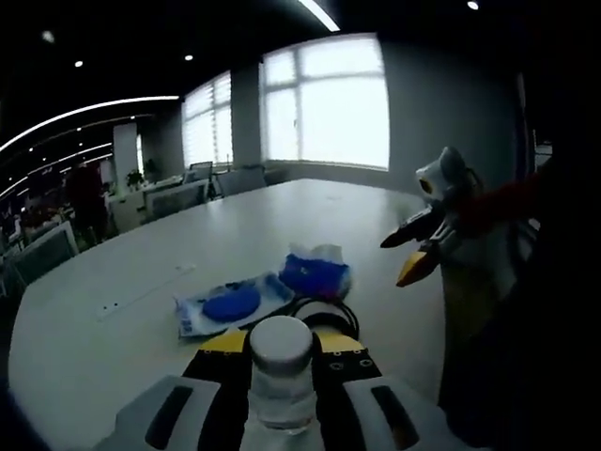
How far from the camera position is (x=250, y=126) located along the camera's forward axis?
2.81 metres

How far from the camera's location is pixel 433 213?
0.25m

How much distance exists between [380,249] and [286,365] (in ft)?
1.71

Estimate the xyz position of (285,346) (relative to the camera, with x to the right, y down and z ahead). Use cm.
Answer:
(-0.3, 5.4, 9.0)

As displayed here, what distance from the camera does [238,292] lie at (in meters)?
0.38

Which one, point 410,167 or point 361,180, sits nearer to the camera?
point 410,167

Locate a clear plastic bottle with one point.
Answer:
[280,371]

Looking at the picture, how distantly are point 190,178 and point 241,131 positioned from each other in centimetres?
165.4

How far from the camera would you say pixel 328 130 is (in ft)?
7.32

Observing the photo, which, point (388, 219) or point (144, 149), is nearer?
point (388, 219)

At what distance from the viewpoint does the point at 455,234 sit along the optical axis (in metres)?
0.19

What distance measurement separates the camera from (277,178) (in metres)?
2.84

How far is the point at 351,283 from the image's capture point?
0.41 metres

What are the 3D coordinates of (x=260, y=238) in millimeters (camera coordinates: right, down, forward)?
(-95, -1, 631)

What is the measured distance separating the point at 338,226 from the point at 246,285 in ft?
1.36

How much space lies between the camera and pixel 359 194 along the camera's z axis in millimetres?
1123

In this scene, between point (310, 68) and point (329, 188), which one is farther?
point (310, 68)

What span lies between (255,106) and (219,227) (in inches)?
108.85
